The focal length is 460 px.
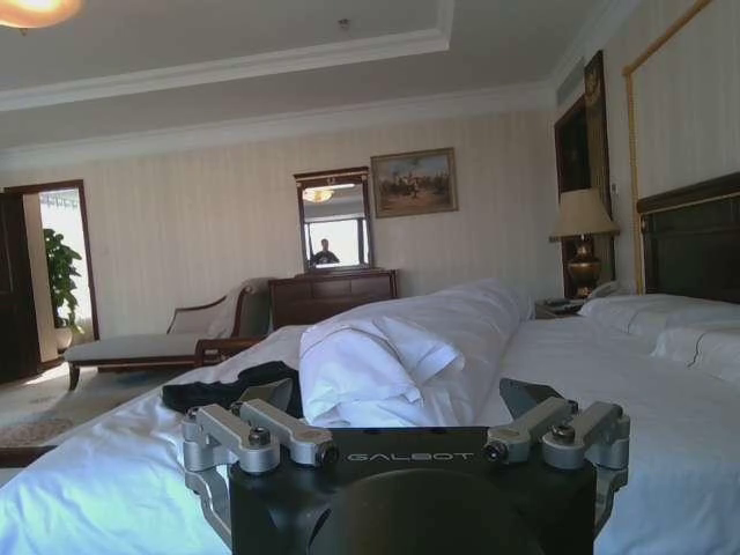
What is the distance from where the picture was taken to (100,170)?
4.726 meters

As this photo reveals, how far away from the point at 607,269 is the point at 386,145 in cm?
229.2

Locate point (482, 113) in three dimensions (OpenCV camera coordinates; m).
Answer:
(1.039, -1.594, 4.255)

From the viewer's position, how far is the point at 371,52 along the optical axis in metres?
3.373

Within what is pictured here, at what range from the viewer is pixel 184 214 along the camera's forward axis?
4653 mm

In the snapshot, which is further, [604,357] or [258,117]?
[258,117]

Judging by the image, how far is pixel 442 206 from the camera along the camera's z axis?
434.5 centimetres

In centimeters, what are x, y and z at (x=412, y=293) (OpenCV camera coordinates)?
(39.0, 8.9, 441.2)

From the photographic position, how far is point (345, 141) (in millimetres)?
4425

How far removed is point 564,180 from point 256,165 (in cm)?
293.1

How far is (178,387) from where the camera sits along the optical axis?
50.64 inches

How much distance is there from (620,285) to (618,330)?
0.961 meters

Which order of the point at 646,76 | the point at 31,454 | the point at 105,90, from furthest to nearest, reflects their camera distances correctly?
the point at 105,90 → the point at 646,76 → the point at 31,454

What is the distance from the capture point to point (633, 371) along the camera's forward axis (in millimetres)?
1319

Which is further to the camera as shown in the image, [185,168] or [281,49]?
[185,168]

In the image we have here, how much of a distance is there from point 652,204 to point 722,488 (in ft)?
6.451

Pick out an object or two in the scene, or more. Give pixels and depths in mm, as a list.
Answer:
- clothes [226,390]: 1210 mm
- duvet roll [382,360]: 906 mm

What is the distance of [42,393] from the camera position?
160.57 inches
